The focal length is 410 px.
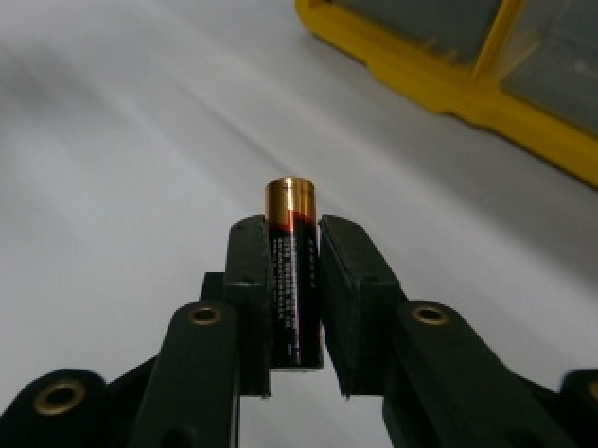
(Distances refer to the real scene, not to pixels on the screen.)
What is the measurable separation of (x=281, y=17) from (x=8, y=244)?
254 millimetres

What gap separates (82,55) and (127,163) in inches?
5.20

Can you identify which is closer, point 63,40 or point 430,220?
point 430,220

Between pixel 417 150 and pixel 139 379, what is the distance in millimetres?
213

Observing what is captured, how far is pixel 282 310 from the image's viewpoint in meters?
0.085

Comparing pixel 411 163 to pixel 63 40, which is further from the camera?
pixel 63 40

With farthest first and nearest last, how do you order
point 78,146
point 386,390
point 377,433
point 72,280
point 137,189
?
point 78,146 → point 137,189 → point 72,280 → point 377,433 → point 386,390

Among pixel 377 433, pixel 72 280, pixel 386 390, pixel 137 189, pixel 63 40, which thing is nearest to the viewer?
pixel 386 390

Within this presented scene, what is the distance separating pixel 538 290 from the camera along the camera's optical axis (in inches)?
7.62

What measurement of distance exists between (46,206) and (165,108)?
98 millimetres

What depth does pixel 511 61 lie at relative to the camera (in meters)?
0.220

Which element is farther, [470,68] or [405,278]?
[470,68]

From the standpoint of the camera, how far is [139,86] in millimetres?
282

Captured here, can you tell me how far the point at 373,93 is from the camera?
27.1 cm

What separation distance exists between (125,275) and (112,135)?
10.6cm

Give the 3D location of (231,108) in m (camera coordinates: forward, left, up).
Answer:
(0.266, 0.044, 0.076)

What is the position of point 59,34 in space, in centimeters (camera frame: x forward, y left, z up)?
(32.2, 19.9, 15.8)

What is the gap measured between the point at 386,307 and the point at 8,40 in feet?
1.300

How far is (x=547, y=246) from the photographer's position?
0.676 ft

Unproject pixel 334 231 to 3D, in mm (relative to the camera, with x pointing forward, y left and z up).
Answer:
(90, -7, -2)

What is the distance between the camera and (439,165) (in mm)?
236

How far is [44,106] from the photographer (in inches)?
10.71

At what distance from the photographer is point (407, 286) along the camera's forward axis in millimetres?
195
